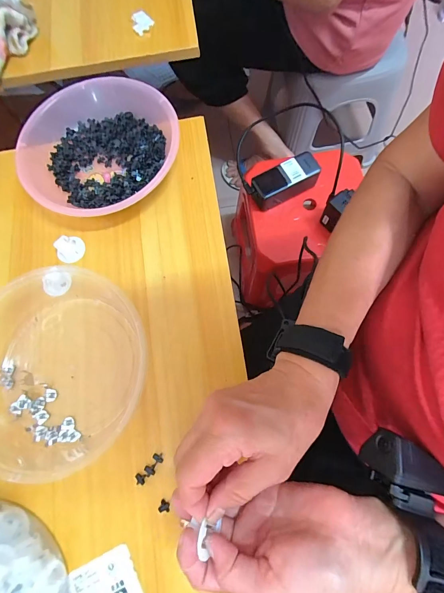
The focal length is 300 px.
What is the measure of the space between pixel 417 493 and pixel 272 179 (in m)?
0.528

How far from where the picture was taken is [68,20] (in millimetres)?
426

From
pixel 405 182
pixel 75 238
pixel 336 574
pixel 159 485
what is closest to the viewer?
pixel 336 574

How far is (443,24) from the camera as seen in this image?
3.606 ft

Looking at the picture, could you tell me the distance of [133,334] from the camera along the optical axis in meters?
0.321

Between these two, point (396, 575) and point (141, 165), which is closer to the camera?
point (396, 575)

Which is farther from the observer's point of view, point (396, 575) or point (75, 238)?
point (75, 238)

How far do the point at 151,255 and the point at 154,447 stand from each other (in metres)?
0.204

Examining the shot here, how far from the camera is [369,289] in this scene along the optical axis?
0.244 metres

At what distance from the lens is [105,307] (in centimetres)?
33.1

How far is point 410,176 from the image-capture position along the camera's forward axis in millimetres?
247

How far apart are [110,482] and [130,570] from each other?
7.3cm

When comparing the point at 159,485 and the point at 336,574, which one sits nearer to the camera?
the point at 336,574

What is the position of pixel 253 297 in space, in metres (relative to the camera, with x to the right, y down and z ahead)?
(0.080, 0.004, 0.762)

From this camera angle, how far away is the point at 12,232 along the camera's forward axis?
378 mm

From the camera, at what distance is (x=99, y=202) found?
1.136 feet

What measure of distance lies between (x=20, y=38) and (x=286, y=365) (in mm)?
582

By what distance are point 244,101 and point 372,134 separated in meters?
0.382

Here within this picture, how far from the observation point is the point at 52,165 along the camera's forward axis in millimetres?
379

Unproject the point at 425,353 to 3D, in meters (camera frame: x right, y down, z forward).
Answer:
(0.156, 0.044, 0.228)

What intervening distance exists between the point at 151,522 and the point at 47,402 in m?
0.155

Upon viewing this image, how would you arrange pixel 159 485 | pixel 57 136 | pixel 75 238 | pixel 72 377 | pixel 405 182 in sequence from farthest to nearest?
pixel 57 136 → pixel 75 238 → pixel 72 377 → pixel 159 485 → pixel 405 182

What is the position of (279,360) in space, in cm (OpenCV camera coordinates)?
(4.7, 5.2, 24.3)
